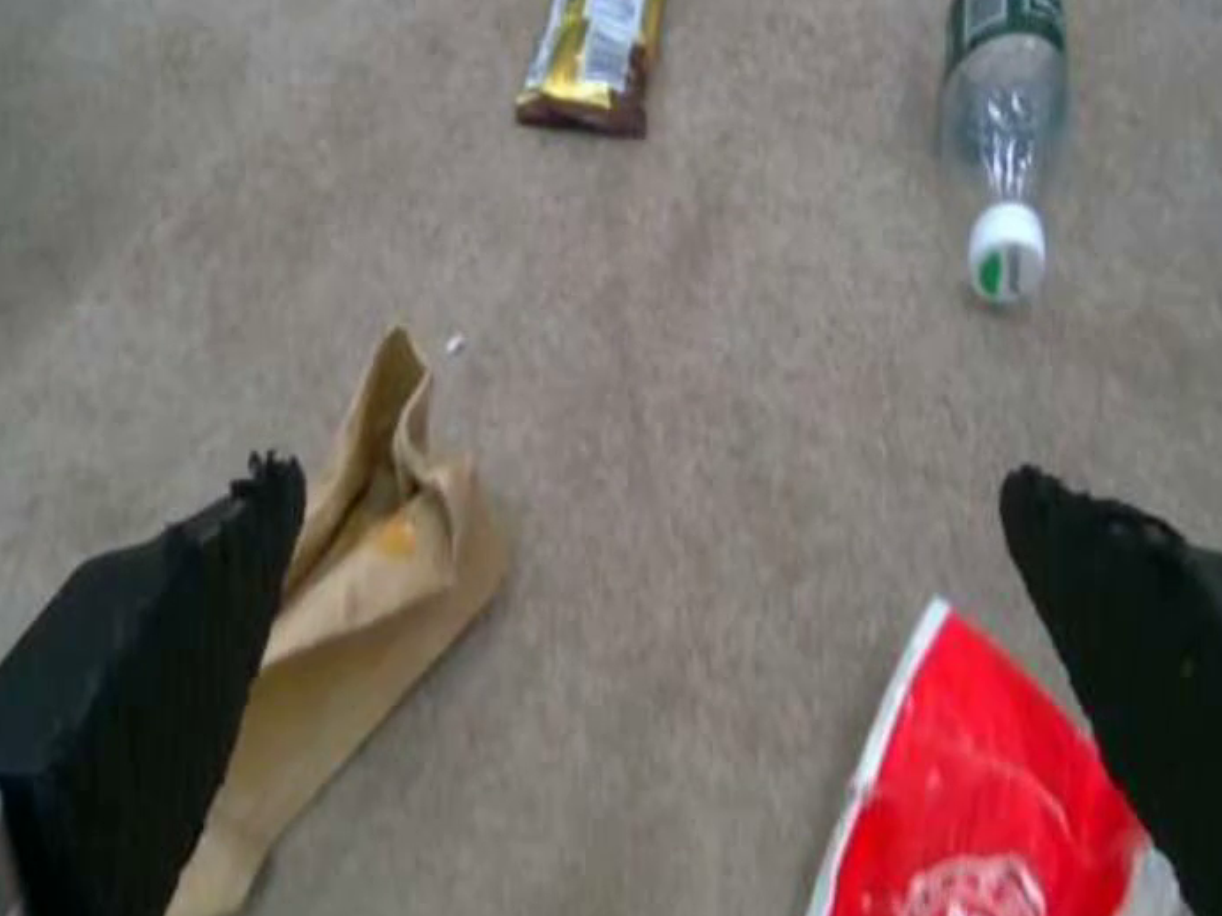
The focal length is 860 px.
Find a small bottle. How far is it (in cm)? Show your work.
Pixel: (1003, 105)
Edge pixels: (938, 124), (1060, 131)
Apparent size = √((1060 - 938)² + (131 - 124)²) = 122 px
Physical size ≈ 5.8 cm
Distance = focal length · physical size / apparent size = 860 · 5.8 / 122 = 40.9 cm
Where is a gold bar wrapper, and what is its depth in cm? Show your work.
Pixel: (598, 15)
Edge pixels: (550, 5), (661, 25)
Apparent size = √((661 - 550)² + (25 - 5)²) = 113 px
Physical size ≈ 6.8 cm
Distance = focal length · physical size / apparent size = 860 · 6.8 / 113 = 51.8 cm
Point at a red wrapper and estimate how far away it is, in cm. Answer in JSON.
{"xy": [977, 846], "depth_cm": 24.9}
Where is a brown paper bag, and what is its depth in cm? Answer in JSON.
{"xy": [347, 618], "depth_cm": 26.7}
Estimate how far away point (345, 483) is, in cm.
29.6
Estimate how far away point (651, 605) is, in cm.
33.3
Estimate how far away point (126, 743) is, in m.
0.08
